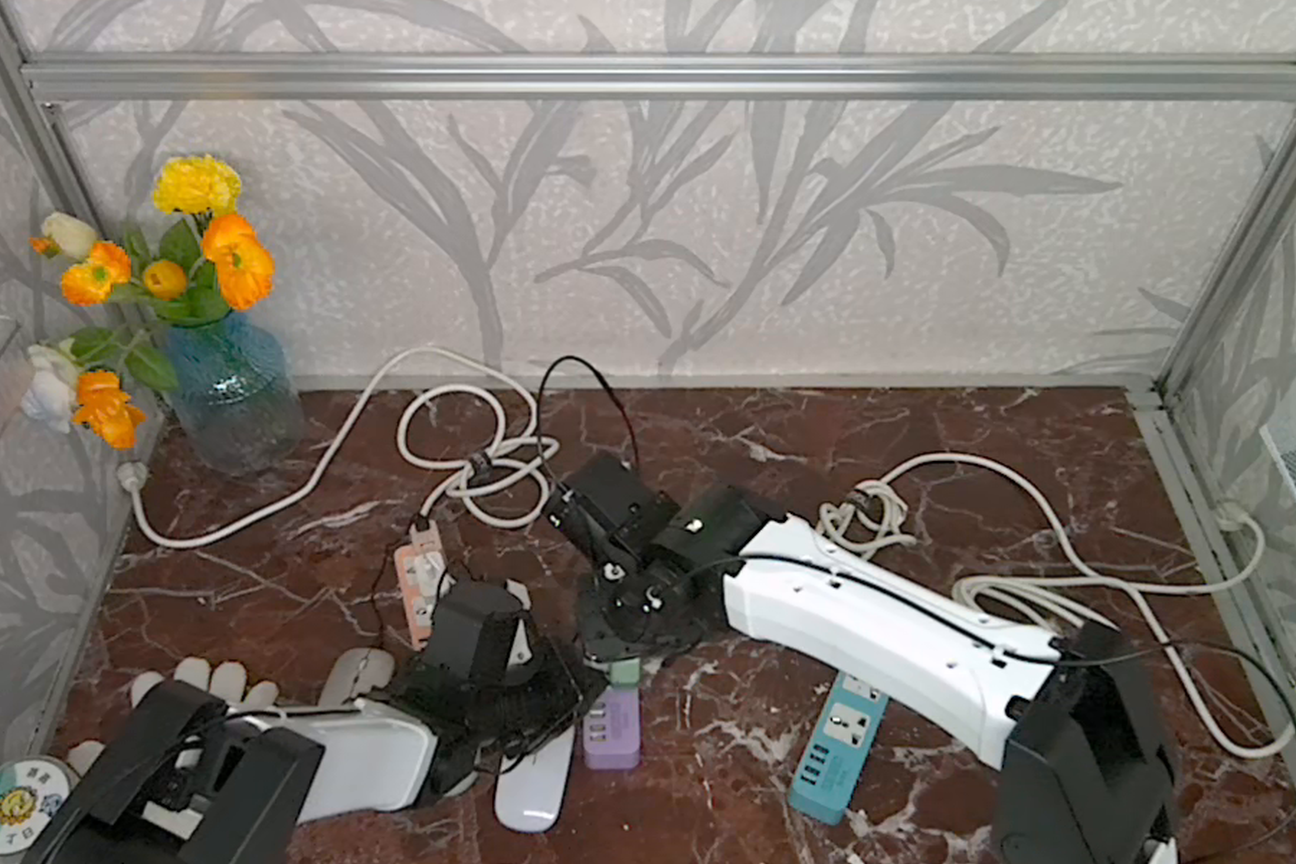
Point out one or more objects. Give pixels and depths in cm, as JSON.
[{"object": "teal power strip", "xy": [825, 785], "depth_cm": 89.5}, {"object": "orange yellow artificial flowers", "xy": [203, 259], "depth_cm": 80.7}, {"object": "blue glass vase", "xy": [239, 411], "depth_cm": 108.5}, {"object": "grey wireless mouse", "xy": [354, 667], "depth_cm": 97.5}]
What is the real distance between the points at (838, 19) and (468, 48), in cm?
33.4
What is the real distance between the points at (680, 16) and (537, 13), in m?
0.13
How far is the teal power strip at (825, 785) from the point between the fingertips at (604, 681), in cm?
21.0
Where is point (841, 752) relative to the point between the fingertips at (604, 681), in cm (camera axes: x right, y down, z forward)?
20.6, 5.5, -3.2
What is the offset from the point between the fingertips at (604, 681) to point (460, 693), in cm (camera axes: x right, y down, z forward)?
-9.9, -2.9, -19.2
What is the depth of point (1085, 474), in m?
1.15
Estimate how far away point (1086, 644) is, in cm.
53.2
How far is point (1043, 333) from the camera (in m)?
1.24
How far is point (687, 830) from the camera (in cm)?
90.1
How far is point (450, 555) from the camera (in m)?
1.07
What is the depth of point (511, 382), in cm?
121.1
